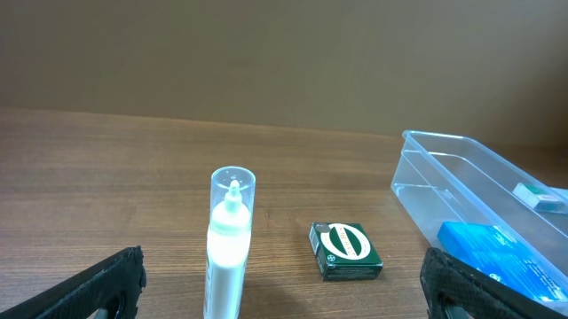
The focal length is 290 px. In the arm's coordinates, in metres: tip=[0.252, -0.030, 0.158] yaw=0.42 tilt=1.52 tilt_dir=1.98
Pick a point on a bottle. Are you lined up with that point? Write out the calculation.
Bottle: pixel (222, 299)
Where the gripper would land if lowered straight down: below the picture
Error right in the picture ≈ -0.025 m
Error up in the picture ≈ 0.059 m
Picture right, in the arm's axes = (cos(yaw), sin(yaw)) = (cos(0.42), sin(0.42)) = (0.913, 0.408)
Picture up, in the arm's axes = (-sin(yaw), cos(yaw)) = (-0.408, 0.913)
Move = error right · picture right + error up · picture up = -0.025 · (0.913, 0.408) + 0.059 · (-0.408, 0.913) = (-0.047, 0.044) m
New position = tip + move = (0.252, -0.030) + (-0.047, 0.044) = (0.205, 0.014) m
Length of the move = √((-0.047)² + 0.044²) = 0.064 m
Lined up (within 0.02 m)? 0.064 ≥ 0.02, so no
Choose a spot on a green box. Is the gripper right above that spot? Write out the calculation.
Green box: pixel (348, 258)
Where the gripper would land if lowered straight down: below the picture
Error right in the picture ≈ 0.091 m
Error up in the picture ≈ 0.145 m
Picture right, in the arm's axes = (cos(yaw), sin(yaw)) = (cos(0.42), sin(0.42)) = (0.913, 0.408)
Picture up, in the arm's axes = (-sin(yaw), cos(yaw)) = (-0.408, 0.913)
Move = error right · picture right + error up · picture up = 0.091 · (0.913, 0.408) + 0.145 · (-0.408, 0.913) = (0.024, 0.170) m
New position = tip + move = (0.252, -0.030) + (0.024, 0.170) = (0.276, 0.140) m
Length of the move = √(0.024² + 0.170²) = 0.172 m
Lined up (within 0.02 m)? 0.172 ≥ 0.02, so no
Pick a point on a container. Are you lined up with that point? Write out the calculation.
Container: pixel (456, 181)
Where the gripper would land if lowered straight down: below the picture
Error right in the picture ≈ 0.212 m
Error up in the picture ≈ 0.209 m
Picture right, in the arm's axes = (cos(yaw), sin(yaw)) = (cos(0.42), sin(0.42)) = (0.913, 0.408)
Picture up, in the arm's axes = (-sin(yaw), cos(yaw)) = (-0.408, 0.913)
Move = error right · picture right + error up · picture up = 0.212 · (0.913, 0.408) + 0.209 · (-0.408, 0.913) = (0.108, 0.277) m
New position = tip + move = (0.252, -0.030) + (0.108, 0.277) = (0.360, 0.247) m
Length of the move = √(0.108² + 0.277²) = 0.297 m
Lined up (within 0.02 m)? 0.297 ≥ 0.02, so no
